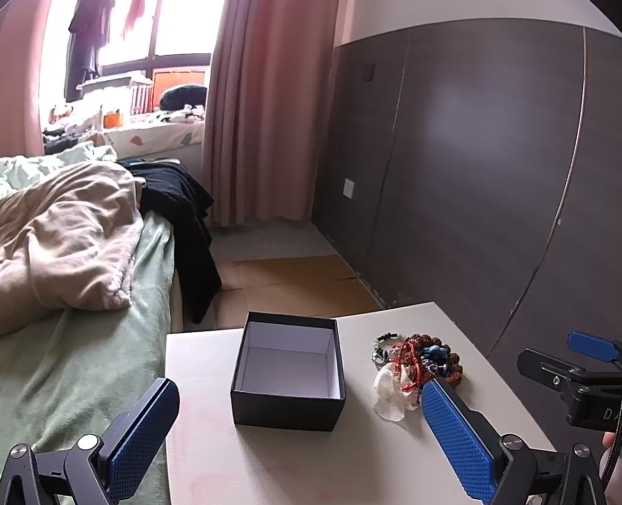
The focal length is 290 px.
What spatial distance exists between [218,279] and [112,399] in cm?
94.6

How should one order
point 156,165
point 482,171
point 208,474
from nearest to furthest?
point 208,474 < point 482,171 < point 156,165

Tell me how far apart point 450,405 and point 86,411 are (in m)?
0.339

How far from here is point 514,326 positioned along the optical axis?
633 mm

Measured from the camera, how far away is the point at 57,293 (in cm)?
30.0

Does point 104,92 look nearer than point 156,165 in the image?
No

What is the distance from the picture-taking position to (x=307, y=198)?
6.021 ft

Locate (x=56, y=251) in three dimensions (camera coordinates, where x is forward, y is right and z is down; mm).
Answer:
(371, -450, -23)

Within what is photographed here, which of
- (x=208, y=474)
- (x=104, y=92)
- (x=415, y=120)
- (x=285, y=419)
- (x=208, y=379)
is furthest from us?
(x=104, y=92)

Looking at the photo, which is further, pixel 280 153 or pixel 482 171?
pixel 280 153

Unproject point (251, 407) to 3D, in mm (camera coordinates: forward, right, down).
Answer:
(236, -55, 141)

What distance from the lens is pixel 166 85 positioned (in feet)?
6.119

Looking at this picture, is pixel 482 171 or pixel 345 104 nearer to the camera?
pixel 482 171

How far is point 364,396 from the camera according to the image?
1.005ft

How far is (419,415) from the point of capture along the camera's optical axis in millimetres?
286

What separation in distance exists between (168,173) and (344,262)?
978mm

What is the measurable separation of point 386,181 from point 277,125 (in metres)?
0.742

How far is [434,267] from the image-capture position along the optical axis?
0.942 m

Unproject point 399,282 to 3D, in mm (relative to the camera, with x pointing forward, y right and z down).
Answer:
(1132, 359, 116)

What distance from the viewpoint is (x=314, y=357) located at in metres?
0.350

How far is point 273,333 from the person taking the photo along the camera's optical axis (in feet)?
1.121

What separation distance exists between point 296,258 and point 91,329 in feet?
4.018

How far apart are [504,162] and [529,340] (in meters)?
0.486
